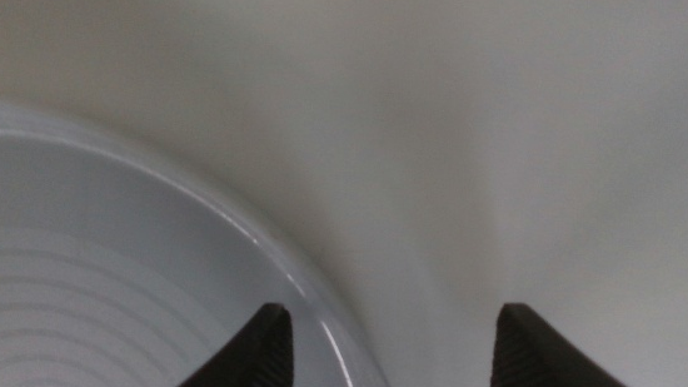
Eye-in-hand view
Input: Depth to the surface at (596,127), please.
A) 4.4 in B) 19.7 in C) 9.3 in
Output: A)
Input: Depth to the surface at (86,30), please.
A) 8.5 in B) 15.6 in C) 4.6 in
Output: C)
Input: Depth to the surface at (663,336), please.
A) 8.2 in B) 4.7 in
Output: B)
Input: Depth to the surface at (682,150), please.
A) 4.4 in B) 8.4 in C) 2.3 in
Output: A)
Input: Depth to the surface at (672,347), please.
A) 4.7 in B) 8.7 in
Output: A)
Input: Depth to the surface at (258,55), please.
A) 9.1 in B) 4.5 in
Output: B)
